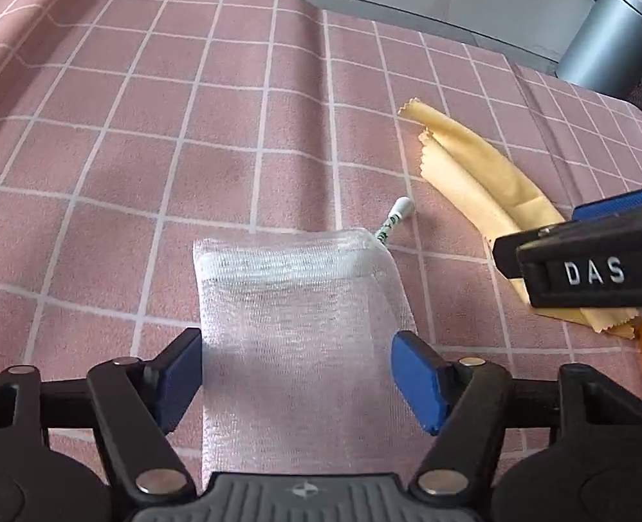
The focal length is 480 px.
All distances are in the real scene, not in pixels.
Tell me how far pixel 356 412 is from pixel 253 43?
0.23m

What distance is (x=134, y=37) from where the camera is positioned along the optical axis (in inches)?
10.26

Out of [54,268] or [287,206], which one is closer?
[54,268]

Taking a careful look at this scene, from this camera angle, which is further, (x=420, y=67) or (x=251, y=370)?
(x=420, y=67)

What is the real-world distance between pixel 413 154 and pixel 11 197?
20.7 centimetres

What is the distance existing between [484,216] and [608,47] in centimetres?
130.2

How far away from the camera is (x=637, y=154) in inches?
13.68

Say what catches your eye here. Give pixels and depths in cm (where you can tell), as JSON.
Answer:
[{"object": "cord toggle", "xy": [395, 217]}, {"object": "pink checked cloth", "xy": [45, 120], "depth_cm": 20.7}, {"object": "white mesh pouch", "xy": [296, 313]}]

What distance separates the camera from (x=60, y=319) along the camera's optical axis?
0.526 ft

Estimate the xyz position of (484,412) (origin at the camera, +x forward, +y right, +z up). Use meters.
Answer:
(0.081, 0.030, -0.028)

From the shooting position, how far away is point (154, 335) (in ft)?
0.56

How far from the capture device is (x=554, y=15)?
4.083ft

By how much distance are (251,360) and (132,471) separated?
0.09 m

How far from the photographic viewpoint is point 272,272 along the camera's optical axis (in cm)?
16.7

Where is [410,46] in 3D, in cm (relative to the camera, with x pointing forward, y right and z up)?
(33.1, 6.8, 16.0)

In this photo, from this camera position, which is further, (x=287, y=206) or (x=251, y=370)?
(x=287, y=206)

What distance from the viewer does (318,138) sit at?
24.7 cm

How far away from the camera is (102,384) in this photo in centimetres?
8.8
